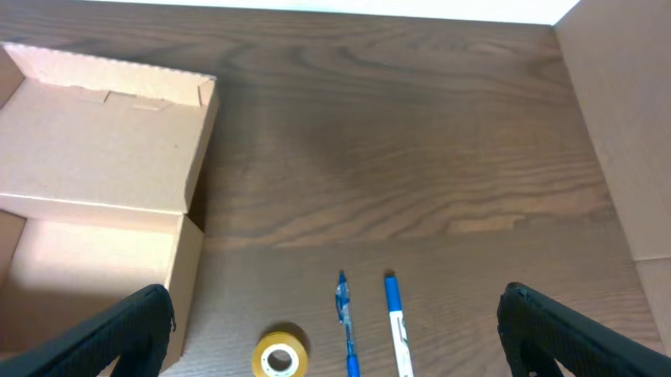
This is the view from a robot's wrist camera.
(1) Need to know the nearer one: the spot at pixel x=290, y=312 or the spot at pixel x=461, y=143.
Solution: The spot at pixel x=290, y=312
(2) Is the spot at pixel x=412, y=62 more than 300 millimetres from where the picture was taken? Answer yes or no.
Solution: Yes
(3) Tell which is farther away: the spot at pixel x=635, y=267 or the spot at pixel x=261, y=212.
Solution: The spot at pixel x=635, y=267
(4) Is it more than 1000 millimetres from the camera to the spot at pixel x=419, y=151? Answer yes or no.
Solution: No
